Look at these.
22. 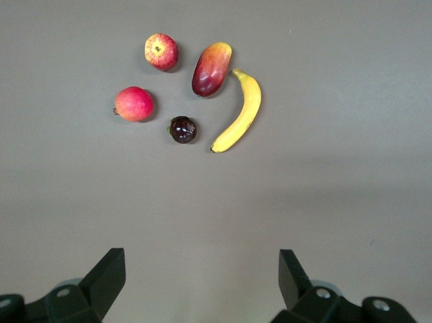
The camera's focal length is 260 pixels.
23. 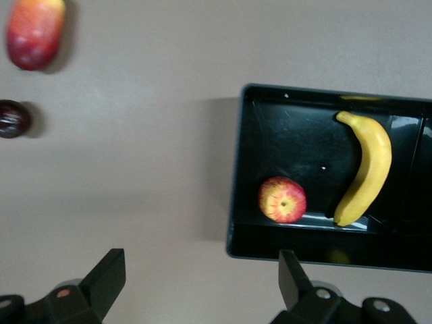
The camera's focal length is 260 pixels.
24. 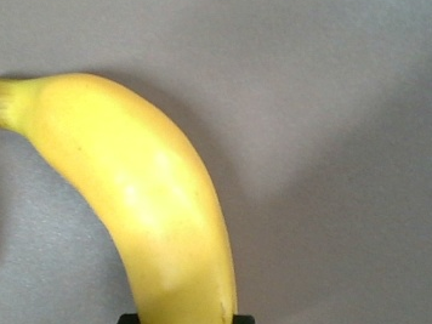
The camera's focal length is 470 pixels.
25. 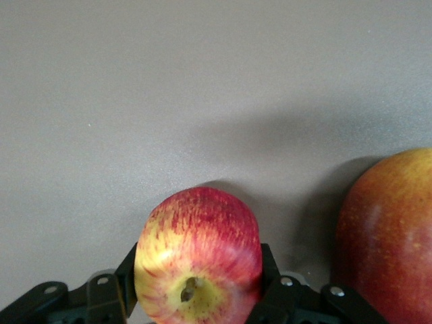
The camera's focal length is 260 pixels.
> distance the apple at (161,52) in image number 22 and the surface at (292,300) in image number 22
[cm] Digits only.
52.5
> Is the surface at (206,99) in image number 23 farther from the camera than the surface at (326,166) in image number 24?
yes
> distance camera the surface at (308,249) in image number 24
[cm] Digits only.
17.9
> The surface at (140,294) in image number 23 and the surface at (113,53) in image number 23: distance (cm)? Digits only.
43.8
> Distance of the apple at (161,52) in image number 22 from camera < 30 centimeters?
no
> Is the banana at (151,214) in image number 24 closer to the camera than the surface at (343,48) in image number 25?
yes
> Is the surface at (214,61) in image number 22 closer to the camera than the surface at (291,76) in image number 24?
no
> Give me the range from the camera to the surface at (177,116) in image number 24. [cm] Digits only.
17.6
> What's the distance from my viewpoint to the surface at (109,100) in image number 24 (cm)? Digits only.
15.1
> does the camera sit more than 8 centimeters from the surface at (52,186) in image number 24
yes
